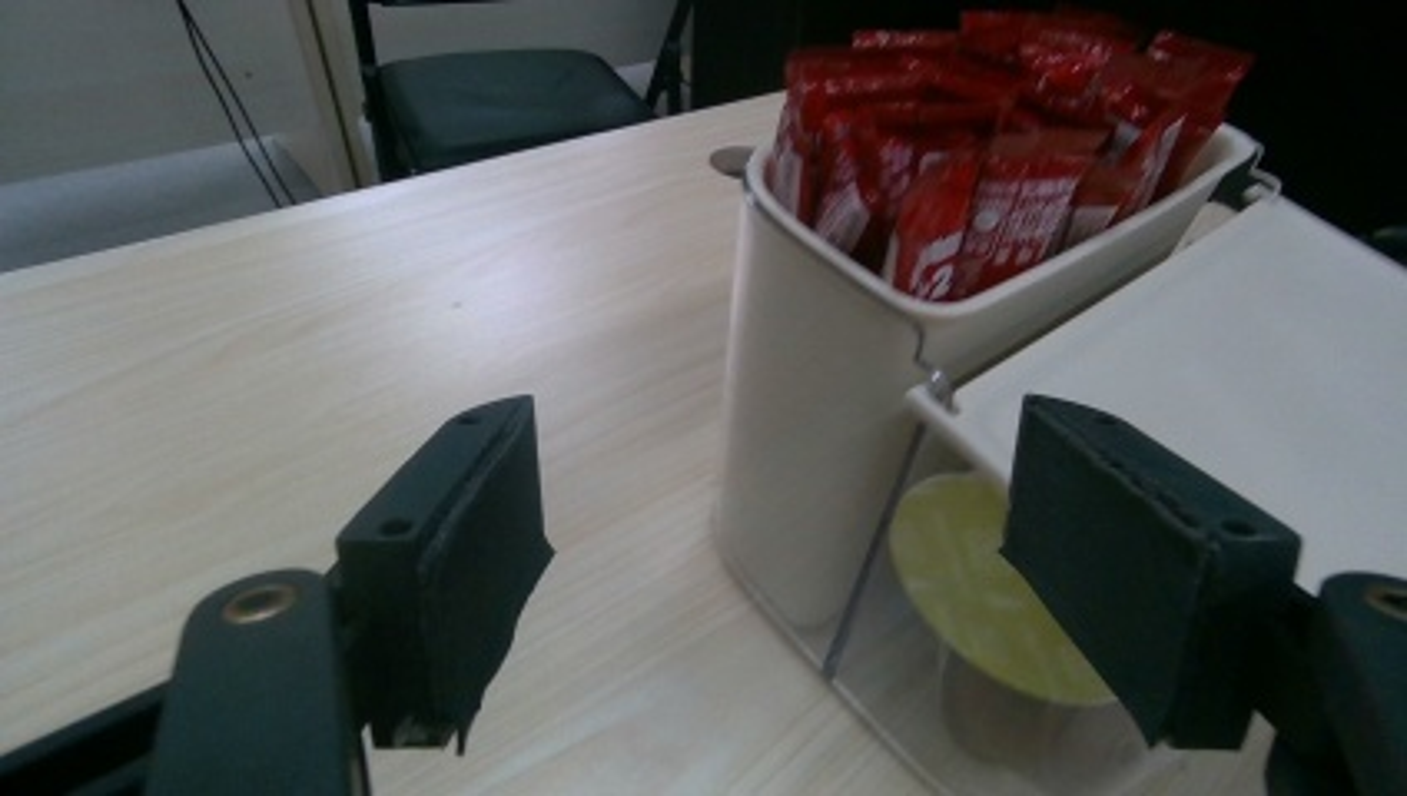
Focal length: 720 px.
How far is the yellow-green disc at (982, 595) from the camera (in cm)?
15.3
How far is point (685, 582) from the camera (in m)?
0.243
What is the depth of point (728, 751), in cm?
20.4
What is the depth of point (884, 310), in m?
0.138
